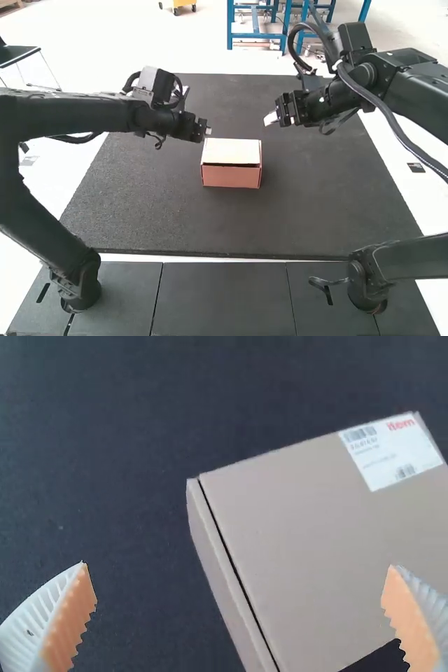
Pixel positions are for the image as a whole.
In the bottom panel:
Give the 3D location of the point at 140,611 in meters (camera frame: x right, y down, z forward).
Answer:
(-0.076, 0.076, 0.275)

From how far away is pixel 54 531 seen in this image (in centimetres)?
28.7

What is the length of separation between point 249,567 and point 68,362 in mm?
311

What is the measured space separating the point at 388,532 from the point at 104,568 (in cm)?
20.9

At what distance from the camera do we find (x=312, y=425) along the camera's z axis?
35.7cm

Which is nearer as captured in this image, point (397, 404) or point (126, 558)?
point (126, 558)

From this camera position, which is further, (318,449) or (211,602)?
(211,602)

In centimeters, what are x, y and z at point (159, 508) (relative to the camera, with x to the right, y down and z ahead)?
(-6.6, -0.2, 30.7)

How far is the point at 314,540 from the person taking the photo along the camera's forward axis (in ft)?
0.694

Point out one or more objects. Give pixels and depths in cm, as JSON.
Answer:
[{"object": "closed cardboard box", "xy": [315, 546], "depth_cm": 21.1}]

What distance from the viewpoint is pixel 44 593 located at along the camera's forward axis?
0.103 m

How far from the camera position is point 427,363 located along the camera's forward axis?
0.435 m

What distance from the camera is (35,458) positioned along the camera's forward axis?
308mm

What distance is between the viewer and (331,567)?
0.207 m

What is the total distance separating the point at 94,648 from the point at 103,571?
6.3 cm

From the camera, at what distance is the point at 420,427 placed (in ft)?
0.838

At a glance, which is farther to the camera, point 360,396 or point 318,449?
point 360,396

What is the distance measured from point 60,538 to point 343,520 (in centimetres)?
21.9
